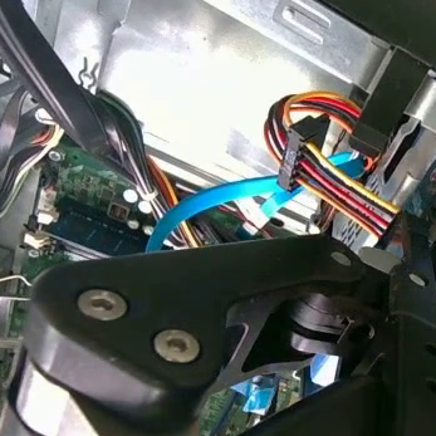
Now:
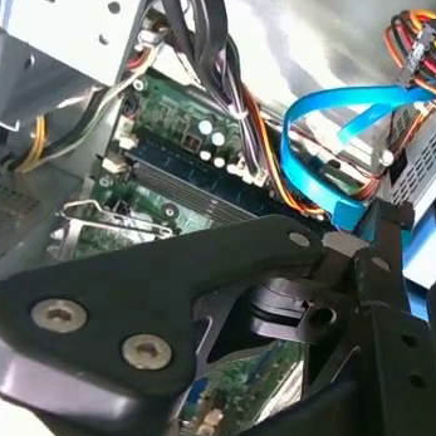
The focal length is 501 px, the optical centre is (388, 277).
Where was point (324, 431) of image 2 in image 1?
on the gripper
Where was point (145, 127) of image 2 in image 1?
[69, 197]
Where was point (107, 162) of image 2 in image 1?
[28, 238]
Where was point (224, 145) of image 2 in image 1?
[152, 213]
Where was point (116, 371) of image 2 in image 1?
on the gripper
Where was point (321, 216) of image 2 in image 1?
hidden
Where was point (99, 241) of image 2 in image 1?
hidden
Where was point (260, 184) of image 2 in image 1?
hidden
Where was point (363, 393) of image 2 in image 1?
on the gripper
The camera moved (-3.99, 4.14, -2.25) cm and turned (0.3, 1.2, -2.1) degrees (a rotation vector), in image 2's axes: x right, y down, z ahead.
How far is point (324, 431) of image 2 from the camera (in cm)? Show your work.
In image 1: it moves with the camera, so can't triangulate
Depth: about 7.2 cm
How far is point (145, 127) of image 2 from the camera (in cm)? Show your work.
In image 1: (69, 197)
Lens distortion: too large to triangulate
Depth: about 30.8 cm
